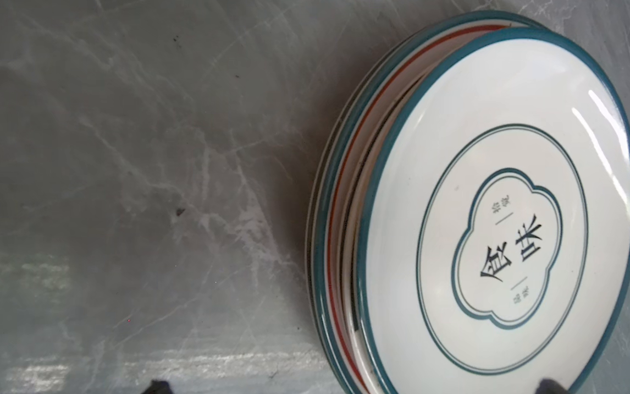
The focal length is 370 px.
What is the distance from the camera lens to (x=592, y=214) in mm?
193

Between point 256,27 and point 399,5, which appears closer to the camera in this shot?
point 256,27

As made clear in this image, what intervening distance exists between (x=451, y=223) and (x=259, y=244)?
8.5 centimetres

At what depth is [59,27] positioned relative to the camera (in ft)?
0.43

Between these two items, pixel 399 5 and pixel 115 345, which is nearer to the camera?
pixel 115 345

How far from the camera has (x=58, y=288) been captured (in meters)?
0.14

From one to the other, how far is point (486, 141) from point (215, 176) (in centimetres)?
12.0

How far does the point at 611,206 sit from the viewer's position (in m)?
0.19

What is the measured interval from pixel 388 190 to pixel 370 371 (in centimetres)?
6.4

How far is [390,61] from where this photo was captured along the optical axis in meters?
0.14

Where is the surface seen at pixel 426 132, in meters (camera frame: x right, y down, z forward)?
(0.045, -0.024, 0.142)

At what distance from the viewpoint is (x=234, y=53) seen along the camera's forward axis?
15.1cm

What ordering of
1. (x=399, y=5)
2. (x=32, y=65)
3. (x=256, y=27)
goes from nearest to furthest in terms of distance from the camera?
1. (x=32, y=65)
2. (x=256, y=27)
3. (x=399, y=5)

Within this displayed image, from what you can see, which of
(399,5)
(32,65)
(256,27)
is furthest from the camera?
(399,5)

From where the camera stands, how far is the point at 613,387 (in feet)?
0.90

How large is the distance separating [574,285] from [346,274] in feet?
0.49

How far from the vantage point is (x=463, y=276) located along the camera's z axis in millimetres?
167

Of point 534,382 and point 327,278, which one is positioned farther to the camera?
point 534,382

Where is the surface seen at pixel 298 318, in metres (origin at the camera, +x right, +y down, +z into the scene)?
(-0.007, 0.052, 0.172)

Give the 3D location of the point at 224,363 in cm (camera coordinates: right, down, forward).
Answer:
(-3.7, 6.5, 16.2)

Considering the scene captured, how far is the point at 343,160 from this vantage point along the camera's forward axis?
13.7 cm

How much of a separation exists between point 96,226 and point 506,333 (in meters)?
0.19

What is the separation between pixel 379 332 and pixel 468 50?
109 mm
